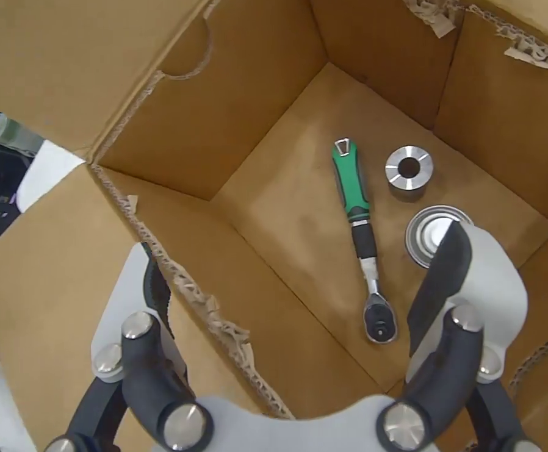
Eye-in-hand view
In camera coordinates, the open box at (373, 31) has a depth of twenty-one centimetres.
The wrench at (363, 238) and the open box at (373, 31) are eighteen centimetres apart.
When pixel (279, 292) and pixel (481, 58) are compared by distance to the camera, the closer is pixel (481, 58).
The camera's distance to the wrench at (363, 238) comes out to twenty-seven centimetres.
